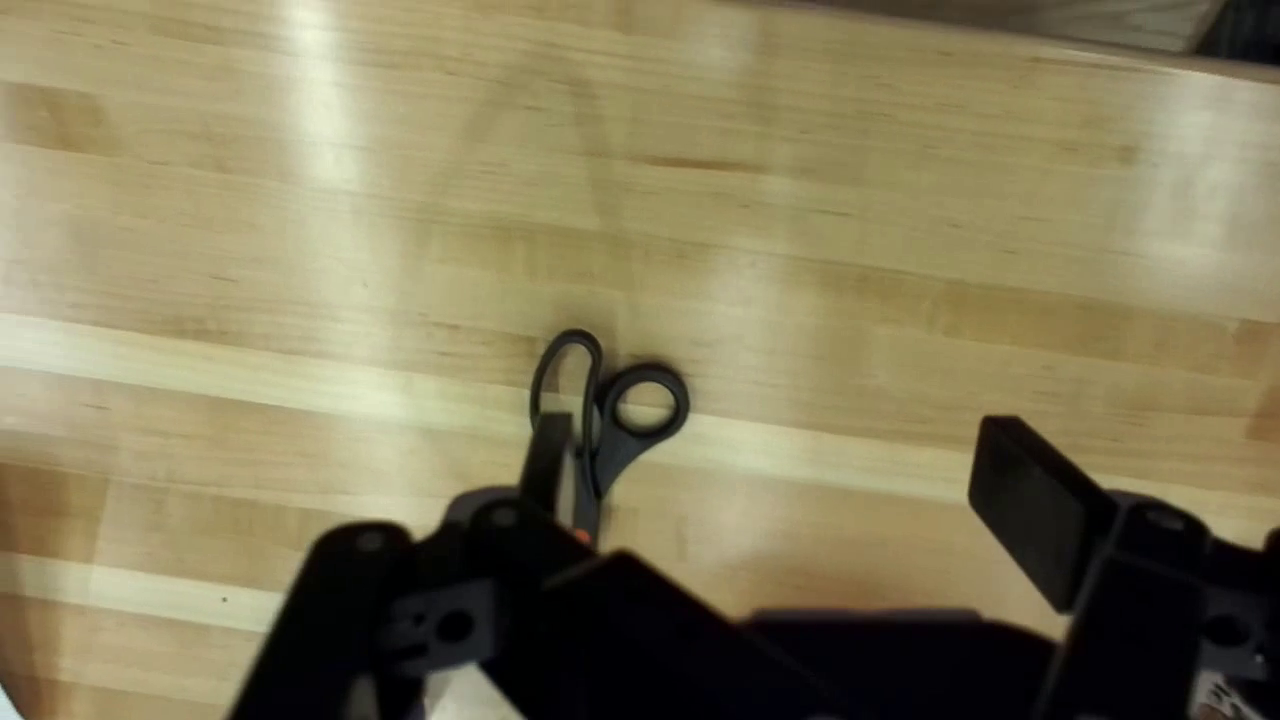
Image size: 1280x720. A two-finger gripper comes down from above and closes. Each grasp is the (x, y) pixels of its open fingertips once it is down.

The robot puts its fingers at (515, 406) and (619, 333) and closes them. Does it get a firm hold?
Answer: Yes

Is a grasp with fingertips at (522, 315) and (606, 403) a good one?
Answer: No

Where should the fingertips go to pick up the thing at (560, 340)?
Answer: [[503, 372], [630, 354]]

